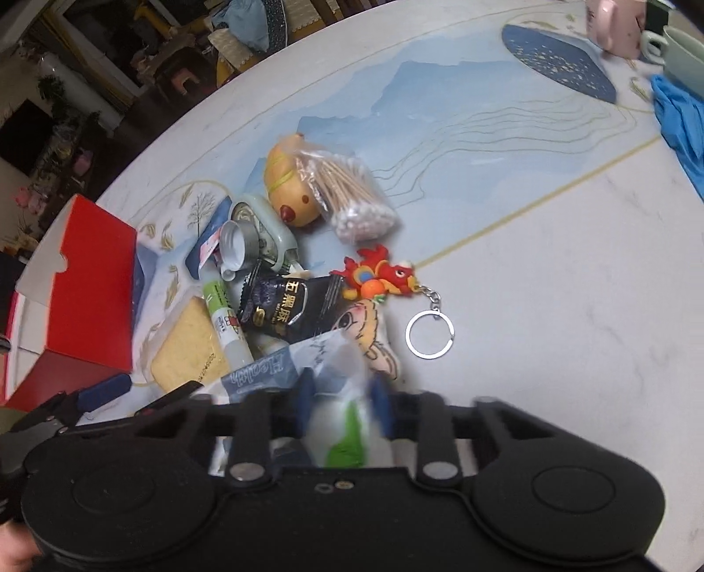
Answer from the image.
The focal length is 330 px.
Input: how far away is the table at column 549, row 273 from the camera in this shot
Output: Around 18 cm.
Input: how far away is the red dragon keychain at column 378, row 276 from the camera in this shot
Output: Around 21 cm.
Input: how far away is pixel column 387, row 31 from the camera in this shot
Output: Around 34 cm.
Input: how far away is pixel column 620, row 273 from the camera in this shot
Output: Around 16 cm.
